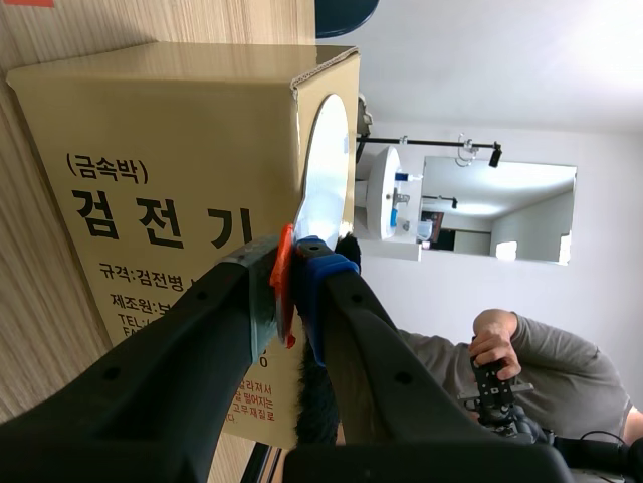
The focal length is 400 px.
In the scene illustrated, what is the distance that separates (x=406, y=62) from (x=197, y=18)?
1.72 metres

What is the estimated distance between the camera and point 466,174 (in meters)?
2.46

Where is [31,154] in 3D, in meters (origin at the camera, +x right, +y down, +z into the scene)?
(-0.109, -0.031, 0.143)

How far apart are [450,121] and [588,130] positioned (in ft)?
2.50

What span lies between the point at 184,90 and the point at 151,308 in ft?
0.32

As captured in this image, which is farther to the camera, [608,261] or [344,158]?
[608,261]

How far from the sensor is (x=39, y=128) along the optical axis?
0.13 metres

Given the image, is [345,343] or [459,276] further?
[459,276]

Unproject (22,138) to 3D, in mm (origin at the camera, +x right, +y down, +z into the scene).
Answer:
(-109, -36, 139)

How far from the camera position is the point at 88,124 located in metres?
0.13

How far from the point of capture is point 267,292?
10.2 cm

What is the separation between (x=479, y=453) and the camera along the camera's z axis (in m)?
0.04

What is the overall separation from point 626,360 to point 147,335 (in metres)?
2.73

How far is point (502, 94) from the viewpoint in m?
1.93

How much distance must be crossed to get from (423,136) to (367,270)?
0.90m

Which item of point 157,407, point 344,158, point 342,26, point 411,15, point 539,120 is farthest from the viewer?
point 539,120

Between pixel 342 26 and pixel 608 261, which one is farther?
pixel 608 261

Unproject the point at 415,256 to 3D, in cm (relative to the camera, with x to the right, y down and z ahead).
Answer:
(47.6, 9.2, 213.5)

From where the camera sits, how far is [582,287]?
220.3 centimetres

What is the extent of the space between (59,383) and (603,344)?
8.671ft

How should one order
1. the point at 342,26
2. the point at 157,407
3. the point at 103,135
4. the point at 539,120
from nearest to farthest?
the point at 157,407 → the point at 103,135 → the point at 342,26 → the point at 539,120

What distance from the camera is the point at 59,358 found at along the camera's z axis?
16.5cm

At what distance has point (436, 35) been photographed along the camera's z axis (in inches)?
60.63
